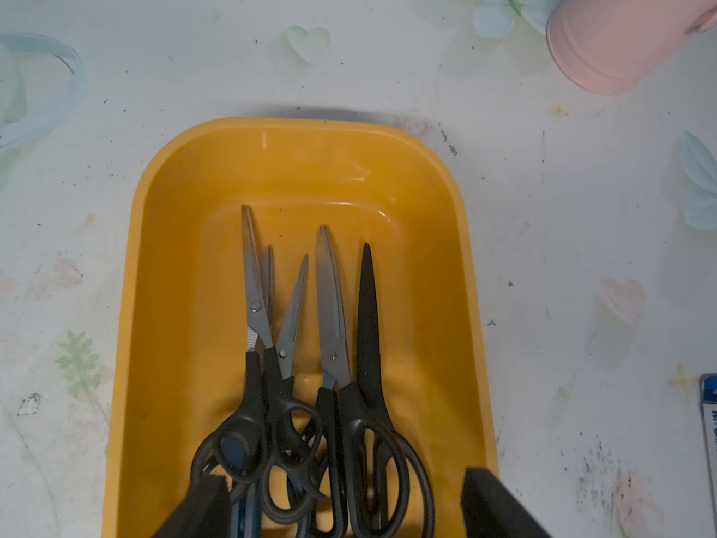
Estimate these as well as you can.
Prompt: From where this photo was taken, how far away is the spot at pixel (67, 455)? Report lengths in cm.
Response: approx. 19.2 cm

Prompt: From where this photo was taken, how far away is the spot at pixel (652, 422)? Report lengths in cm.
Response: approx. 26.4 cm

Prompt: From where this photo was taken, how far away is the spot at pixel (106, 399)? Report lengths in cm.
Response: approx. 20.3 cm

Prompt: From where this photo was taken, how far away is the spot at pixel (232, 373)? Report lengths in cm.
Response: approx. 21.8 cm

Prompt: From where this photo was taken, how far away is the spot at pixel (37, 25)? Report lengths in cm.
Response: approx. 25.2 cm

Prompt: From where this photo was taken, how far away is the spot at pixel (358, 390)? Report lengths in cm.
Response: approx. 21.6 cm

